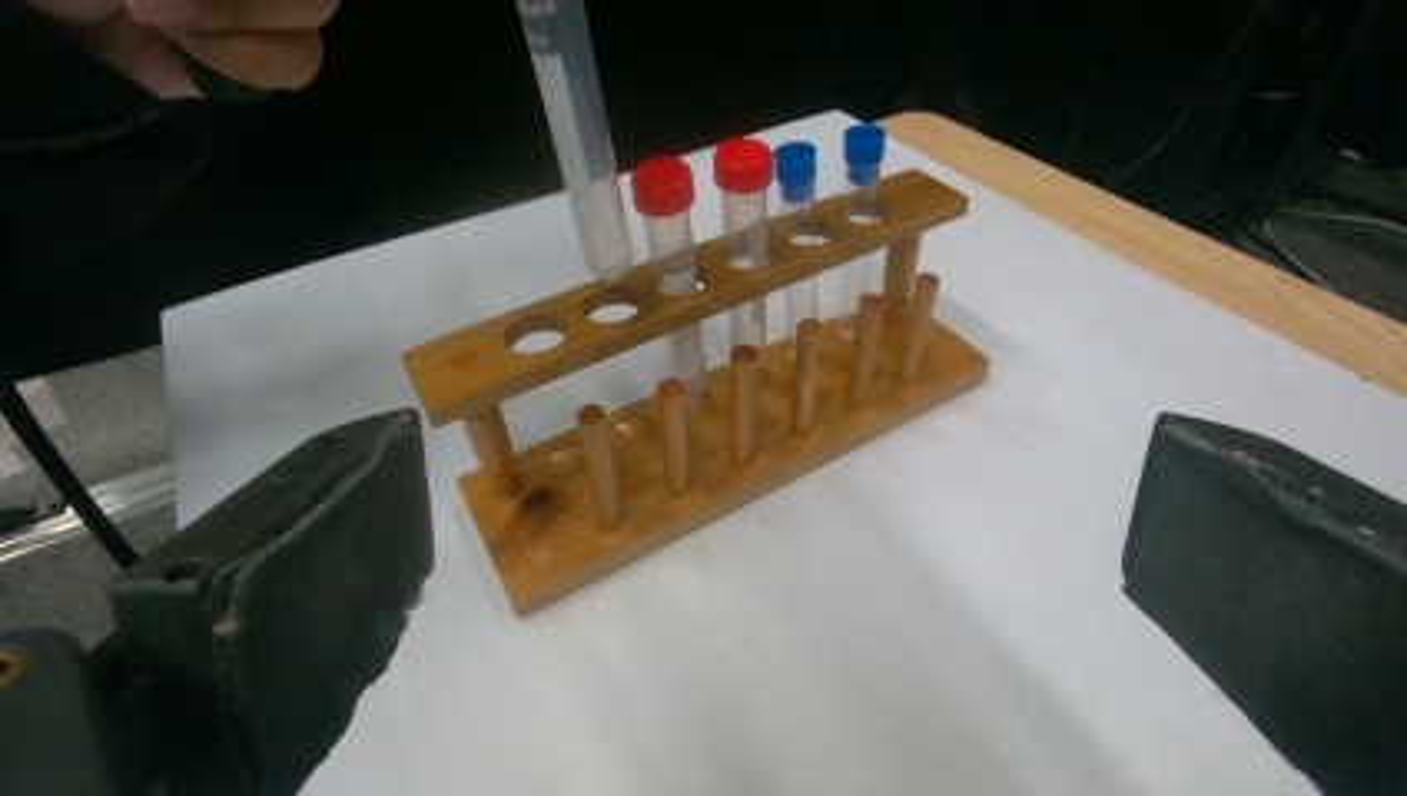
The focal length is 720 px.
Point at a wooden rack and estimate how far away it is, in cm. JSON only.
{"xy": [569, 522], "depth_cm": 28.1}
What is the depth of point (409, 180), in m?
1.124
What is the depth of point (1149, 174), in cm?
136.5
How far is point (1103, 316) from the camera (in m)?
0.384
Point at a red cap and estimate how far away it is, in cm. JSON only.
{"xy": [662, 177], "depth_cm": 23.7}
